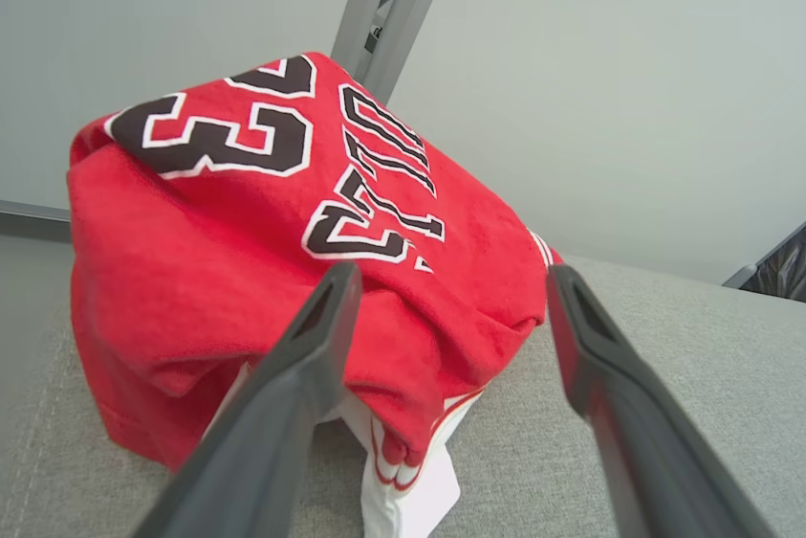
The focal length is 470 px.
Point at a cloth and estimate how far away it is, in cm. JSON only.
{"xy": [255, 178], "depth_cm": 17.5}
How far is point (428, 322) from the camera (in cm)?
17.6
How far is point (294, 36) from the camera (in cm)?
50.6
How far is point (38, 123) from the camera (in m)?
0.500
